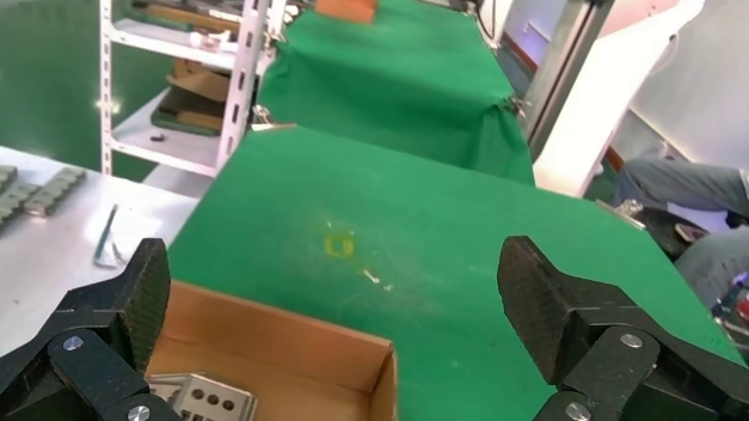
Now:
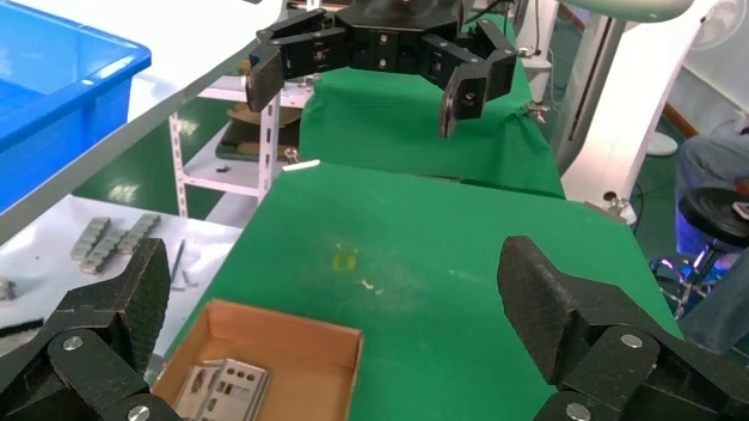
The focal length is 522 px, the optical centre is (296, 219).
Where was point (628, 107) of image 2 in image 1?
[591, 117]
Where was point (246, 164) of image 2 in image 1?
[185, 135]
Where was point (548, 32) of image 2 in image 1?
[496, 43]
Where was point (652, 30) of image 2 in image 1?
[624, 41]
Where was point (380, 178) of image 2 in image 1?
[369, 152]
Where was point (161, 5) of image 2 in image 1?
out of view
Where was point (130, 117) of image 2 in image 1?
out of view
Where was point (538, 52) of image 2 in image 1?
hidden
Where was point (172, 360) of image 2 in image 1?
hidden
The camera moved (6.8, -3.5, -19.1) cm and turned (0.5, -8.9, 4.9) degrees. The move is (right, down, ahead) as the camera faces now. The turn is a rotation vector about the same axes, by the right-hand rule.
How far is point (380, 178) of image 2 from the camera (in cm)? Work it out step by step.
Match in image 1: (369, 152)
Lens distortion: small
Corrected for the turn = (369, 152) rotated by (-0.5, 8.9, -4.9) degrees = (448, 145)
Disparity in x = 448 - 380 = 68 px
Pixels from centre = 448 - 296 = 152 px
Depth = (focal length · move right - pixels from centre · move ahead) / disparity = (522 · 6.8 - 152 · (-19.1)) / 68 = (3549.6 - (-2903.2)) / 68 = 6452.8 / 68 = 94.9 cm
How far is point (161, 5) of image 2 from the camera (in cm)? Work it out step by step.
Match in image 1: out of view, so can't triangulate
Estimated depth ≈ 74.0 cm
